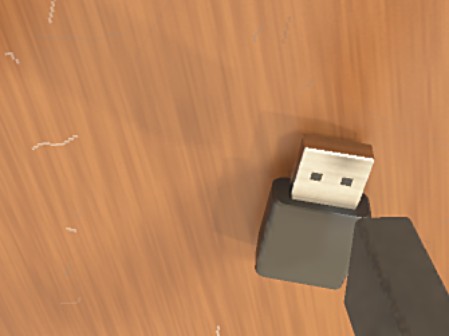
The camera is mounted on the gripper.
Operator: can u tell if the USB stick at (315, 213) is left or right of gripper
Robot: Right
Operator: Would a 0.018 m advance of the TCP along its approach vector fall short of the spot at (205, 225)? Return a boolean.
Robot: True
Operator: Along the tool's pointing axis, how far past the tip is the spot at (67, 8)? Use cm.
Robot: 2.6 cm
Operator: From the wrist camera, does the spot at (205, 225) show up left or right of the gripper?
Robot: Right
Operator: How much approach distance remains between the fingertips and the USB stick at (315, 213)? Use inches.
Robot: 0.6 in
